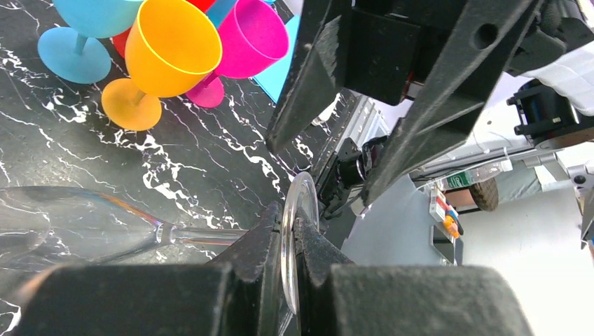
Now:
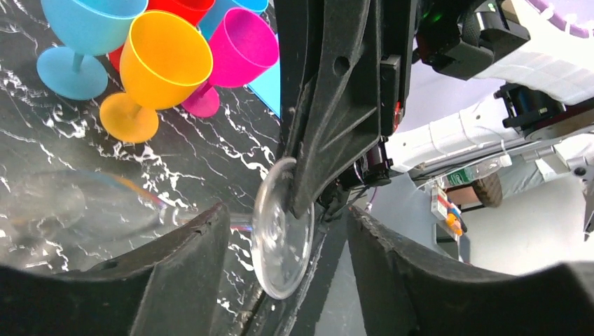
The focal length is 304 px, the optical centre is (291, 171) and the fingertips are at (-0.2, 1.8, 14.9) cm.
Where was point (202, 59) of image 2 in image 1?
[211, 47]
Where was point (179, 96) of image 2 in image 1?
[186, 84]
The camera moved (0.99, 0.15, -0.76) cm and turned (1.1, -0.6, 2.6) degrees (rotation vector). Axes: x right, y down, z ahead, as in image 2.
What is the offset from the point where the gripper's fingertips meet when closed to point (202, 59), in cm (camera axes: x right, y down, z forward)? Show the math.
Match in image 1: (211, 47)
Lens distortion: small
Corrected for the turn = (211, 47) rotated by (-1.1, 0.6, -2.6) degrees = (210, 58)
Parallax in x = 210 - 202 = 8 px, too small to triangulate
Depth by eye ≈ 33.5 cm
Right of the camera = (x - centre x) × depth / focal length = (202 - 291) × 33.5 / 304 = -9.8 cm
Down from the camera = (y - centre y) × depth / focal length = (59 - 171) × 33.5 / 304 = -12.3 cm
Offset = (right, down, depth) - fingertips = (-9.8, -12.3, 33.5) - (-0.2, 1.8, 14.9) = (-9.6, -14.1, 18.6) cm
Between the fingers? no
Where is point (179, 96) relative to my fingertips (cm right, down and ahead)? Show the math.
Match in image 1: (186, 84)
Lens distortion: small
Corrected for the turn = (186, 84) rotated by (-1.1, 0.6, -2.6) degrees = (186, 95)
Parallax in x = 186 - 179 = 7 px, too small to triangulate
Depth by eye ≈ 31.7 cm
Right of the camera = (x - centre x) × depth / focal length = (179 - 291) × 31.7 / 304 = -11.7 cm
Down from the camera = (y - centre y) × depth / focal length = (96 - 171) × 31.7 / 304 = -7.8 cm
Offset = (right, down, depth) - fingertips = (-11.7, -7.8, 31.7) - (-0.2, 1.8, 14.9) = (-11.5, -9.6, 16.8) cm
Between the fingers? no
